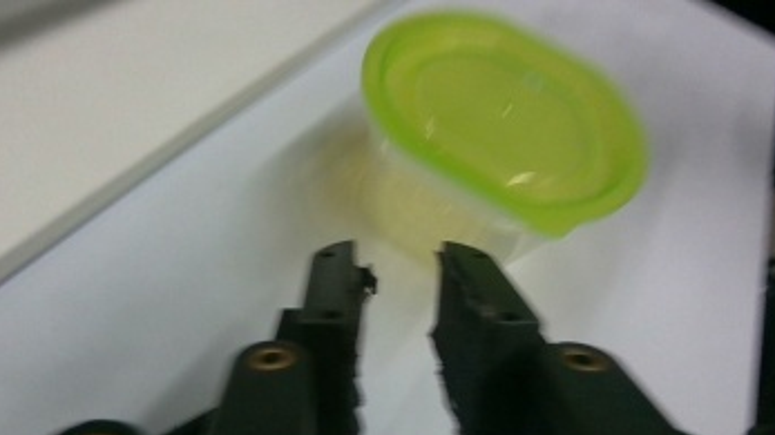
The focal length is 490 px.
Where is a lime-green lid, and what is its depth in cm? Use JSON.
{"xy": [503, 123], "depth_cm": 16.7}
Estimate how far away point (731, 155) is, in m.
0.297
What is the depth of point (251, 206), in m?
0.197
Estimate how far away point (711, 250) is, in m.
0.244
